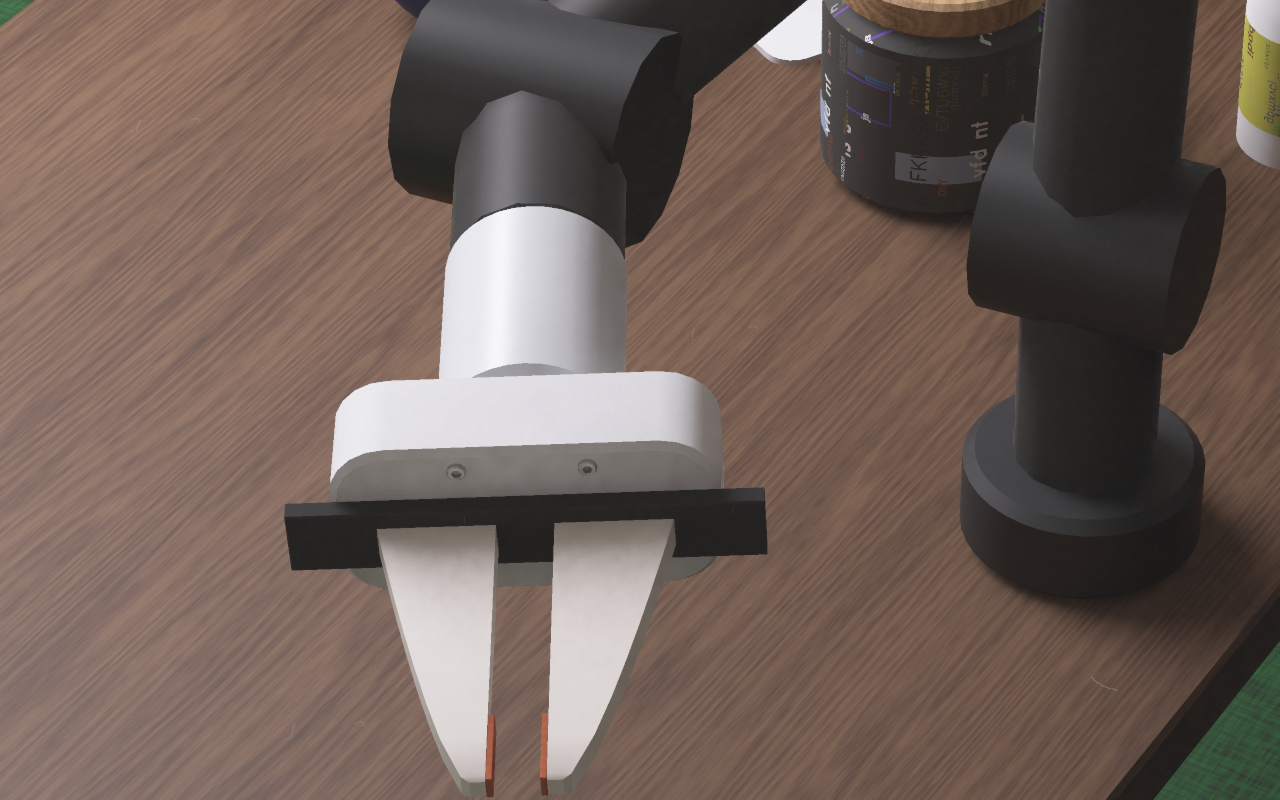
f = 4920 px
point (689,541) observed depth ... 128 cm
depth reading for point (75,723) ... 162 cm
measured depth of point (1147,247) ... 158 cm
point (637,359) depth from viewpoint ... 177 cm
camera range to point (1098,258) ... 159 cm
point (1148,366) distance from viewpoint ... 163 cm
camera-to-point (1273,12) distance ... 182 cm
